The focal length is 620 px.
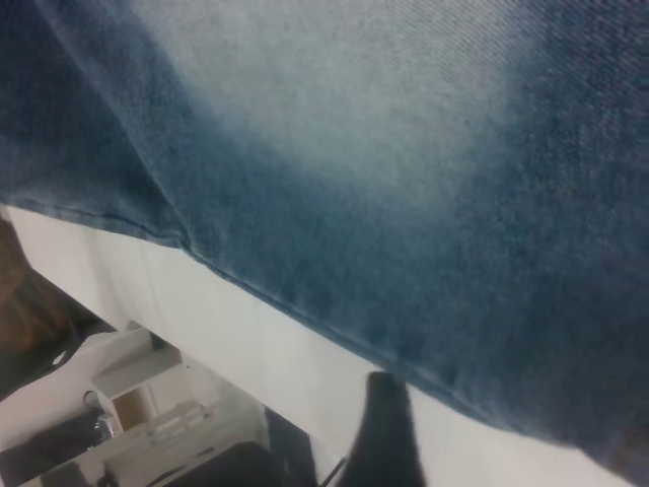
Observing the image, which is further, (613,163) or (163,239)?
(163,239)

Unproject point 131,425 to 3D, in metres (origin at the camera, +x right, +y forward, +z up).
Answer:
(-0.941, 3.121, -0.889)

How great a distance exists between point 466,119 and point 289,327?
145 millimetres

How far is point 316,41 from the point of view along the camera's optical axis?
185 millimetres

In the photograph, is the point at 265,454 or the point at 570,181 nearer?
the point at 570,181

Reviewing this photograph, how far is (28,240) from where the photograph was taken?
770 millimetres

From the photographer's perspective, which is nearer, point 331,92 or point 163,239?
point 331,92

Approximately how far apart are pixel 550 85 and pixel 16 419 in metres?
3.38

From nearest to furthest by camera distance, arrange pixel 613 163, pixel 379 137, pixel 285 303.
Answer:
pixel 613 163 < pixel 379 137 < pixel 285 303

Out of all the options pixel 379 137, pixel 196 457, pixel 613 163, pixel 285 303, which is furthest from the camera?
pixel 196 457

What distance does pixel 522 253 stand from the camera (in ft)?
0.49

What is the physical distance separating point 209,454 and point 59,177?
110.3 cm

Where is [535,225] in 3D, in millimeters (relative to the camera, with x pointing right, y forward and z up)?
(51, 144, 5)

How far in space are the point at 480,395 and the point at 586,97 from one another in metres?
0.09

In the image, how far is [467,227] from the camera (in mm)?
163

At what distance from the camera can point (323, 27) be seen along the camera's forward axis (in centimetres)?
18.0

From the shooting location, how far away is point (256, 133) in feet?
0.77

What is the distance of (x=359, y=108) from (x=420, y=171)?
2.8 centimetres

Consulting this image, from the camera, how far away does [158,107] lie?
0.943 ft

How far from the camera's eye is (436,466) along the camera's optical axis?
8.48 inches

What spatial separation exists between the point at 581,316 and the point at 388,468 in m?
0.07

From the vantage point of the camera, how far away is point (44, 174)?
0.31 m

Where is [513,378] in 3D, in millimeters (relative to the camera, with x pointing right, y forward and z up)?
(51, 161, -34)
